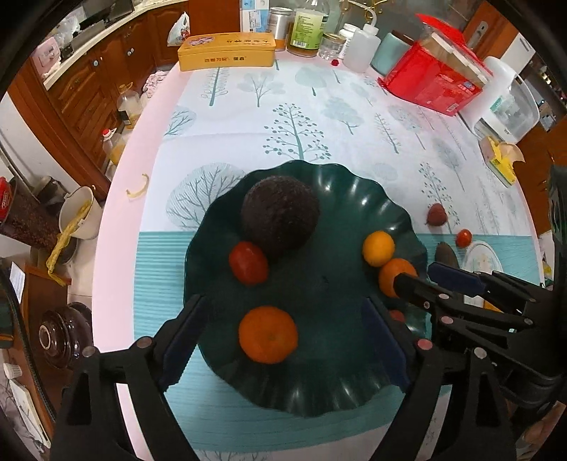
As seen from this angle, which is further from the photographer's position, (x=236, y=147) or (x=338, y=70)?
(x=338, y=70)

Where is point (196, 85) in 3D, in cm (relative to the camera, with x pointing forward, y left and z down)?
(26.9, 14.0, -25.3)

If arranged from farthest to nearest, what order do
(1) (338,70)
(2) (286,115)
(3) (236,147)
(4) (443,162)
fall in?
(1) (338,70)
(4) (443,162)
(2) (286,115)
(3) (236,147)

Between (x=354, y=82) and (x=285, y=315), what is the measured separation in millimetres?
437

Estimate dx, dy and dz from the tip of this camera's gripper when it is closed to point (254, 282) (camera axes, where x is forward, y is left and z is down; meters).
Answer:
(0.037, 0.022, -0.002)

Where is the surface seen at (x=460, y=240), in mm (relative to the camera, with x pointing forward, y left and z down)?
(236, -254, 0)

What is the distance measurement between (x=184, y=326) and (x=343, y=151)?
0.857 feet

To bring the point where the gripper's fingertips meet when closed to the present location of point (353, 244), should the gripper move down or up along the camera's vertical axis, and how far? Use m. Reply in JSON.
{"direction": "up", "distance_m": 0.031}

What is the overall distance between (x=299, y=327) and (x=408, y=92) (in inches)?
19.22

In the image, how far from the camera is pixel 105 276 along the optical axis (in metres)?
0.167

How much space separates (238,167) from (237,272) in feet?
0.397

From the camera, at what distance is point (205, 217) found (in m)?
0.175

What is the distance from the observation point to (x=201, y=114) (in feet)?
0.807

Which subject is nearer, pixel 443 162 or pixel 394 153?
pixel 394 153

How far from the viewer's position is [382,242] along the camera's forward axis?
18.7cm

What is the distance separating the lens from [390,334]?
7.7cm

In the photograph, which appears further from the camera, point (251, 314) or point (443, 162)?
point (443, 162)

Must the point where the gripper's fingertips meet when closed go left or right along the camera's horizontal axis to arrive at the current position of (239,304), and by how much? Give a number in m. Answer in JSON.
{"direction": "left", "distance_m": 0.035}

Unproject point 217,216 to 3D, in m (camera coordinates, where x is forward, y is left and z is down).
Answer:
(0.179, 0.055, -0.021)

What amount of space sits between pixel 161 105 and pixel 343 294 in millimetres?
351

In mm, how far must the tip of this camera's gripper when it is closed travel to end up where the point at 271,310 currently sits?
29

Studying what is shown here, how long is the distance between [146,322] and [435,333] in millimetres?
217

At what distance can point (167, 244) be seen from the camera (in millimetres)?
188

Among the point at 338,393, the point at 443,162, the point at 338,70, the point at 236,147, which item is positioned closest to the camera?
the point at 338,393

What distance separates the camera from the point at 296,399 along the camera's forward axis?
0.143 m

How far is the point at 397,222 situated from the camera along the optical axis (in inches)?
8.28

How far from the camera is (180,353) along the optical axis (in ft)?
0.243
